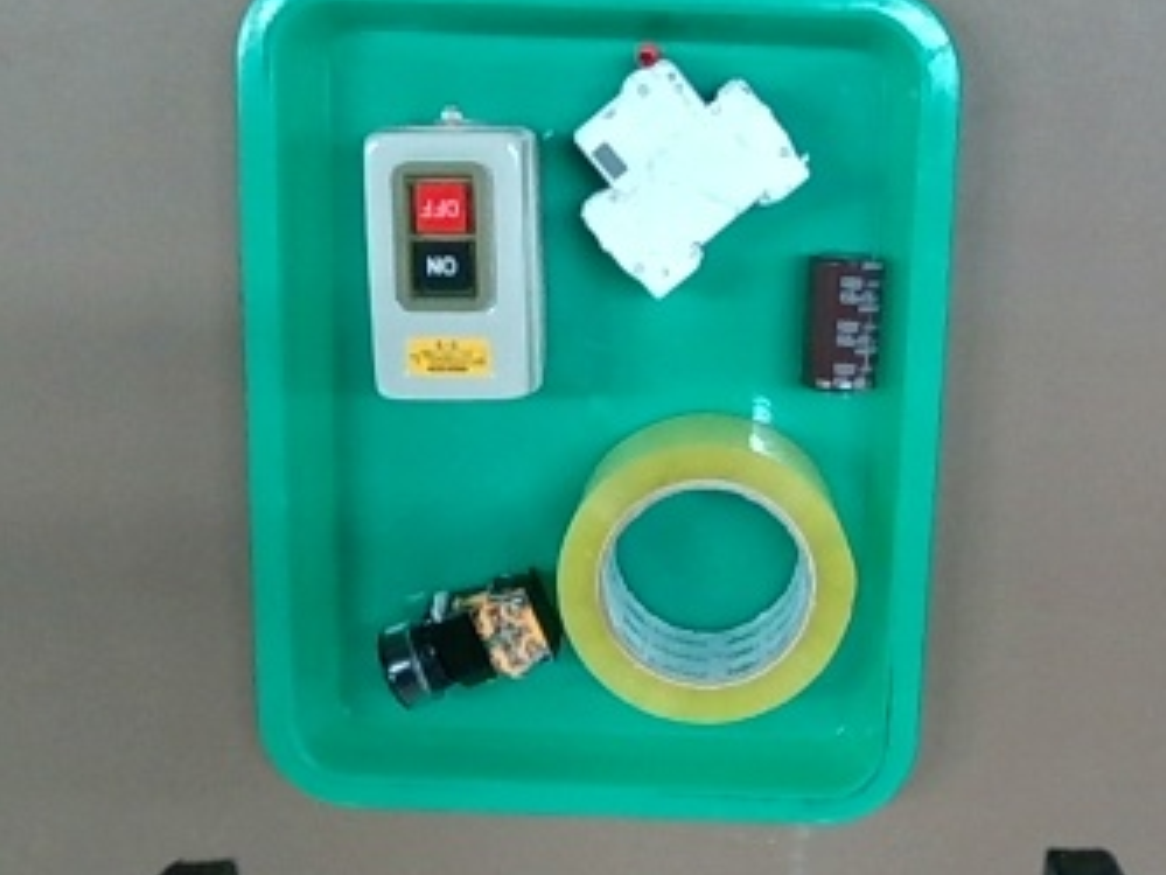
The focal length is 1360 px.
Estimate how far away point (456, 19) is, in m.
0.499
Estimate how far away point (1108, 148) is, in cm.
51.7
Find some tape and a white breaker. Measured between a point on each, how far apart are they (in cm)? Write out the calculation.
Tape: at (705, 677), depth ~ 51.9 cm
White breaker: at (691, 162), depth ~ 48.9 cm
Difference in the image plane ~ 19.2 cm
Depth difference = 51.9 - 48.9 = 3.0 cm
Total distance = sqrt(difference in the image plane**2 + depth difference**2) = sqrt(19.2**2 + 3.0**2) = 19.4 cm
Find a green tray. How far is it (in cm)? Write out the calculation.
Position in the image: (386, 502)
Opposite edges: (248, 379), (941, 404)
Size in the image = sqrt((941 - 248)**2 + (404 - 379)**2) = 693 px
Physical size ~ 26.1 cm
Distance from the camera = focal length * physical size / size in the image = 1360 * 26.1 / 693 = 51.2 cm
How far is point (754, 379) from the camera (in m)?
0.539
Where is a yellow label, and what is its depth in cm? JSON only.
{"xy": [432, 355], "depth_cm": 48.7}
